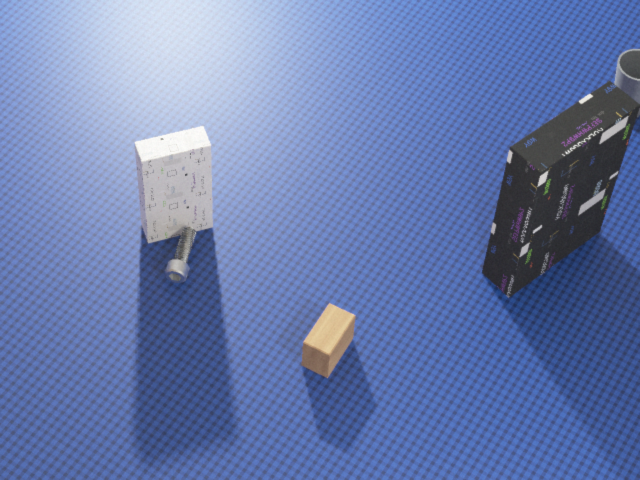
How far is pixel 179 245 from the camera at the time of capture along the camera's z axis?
206.9 centimetres

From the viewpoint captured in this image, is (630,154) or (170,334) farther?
(630,154)

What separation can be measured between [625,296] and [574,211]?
0.511ft

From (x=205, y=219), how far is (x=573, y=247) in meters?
0.53

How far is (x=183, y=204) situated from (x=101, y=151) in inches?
8.34

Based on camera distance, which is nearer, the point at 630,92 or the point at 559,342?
the point at 559,342

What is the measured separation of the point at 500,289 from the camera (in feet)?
6.80

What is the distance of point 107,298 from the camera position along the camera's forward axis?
80.12 inches

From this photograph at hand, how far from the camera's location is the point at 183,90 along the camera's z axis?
2275 millimetres

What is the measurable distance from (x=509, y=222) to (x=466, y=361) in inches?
7.81

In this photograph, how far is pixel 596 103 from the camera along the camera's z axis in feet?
6.31

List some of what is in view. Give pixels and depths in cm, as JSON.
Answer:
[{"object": "box", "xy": [174, 183], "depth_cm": 201.0}, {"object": "block", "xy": [328, 340], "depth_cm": 194.0}]

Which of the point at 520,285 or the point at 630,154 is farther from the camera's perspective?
the point at 630,154

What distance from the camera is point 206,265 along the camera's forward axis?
2076mm

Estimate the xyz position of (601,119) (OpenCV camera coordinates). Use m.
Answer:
(0.363, -0.155, 1.905)

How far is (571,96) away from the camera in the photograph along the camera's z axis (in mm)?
2303

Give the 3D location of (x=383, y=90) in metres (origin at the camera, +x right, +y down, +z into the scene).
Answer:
(0.099, -0.232, 2.293)

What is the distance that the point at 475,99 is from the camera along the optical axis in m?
2.29
